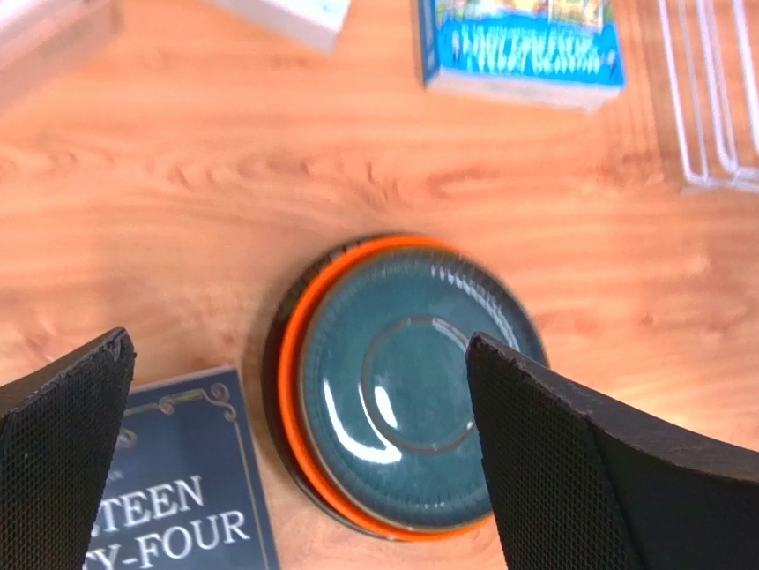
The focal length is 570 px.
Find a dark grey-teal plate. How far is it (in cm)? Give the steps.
Position in the image: (401, 314)
Edge pixels: (365, 511), (461, 256)
Span in the image = √((461 − 365)² + (511 − 256)²) = 272 px
Actual span ≈ 13.9 cm
Distance from the camera = focal length × actual span ÷ span in the image = 570 × 13.9 ÷ 272 = 29.1 cm
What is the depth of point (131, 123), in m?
0.313
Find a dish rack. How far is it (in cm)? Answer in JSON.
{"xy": [757, 5], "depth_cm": 47.6}
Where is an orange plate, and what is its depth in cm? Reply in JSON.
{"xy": [385, 243], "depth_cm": 30.6}
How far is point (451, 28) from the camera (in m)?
0.357
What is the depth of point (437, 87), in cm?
36.8
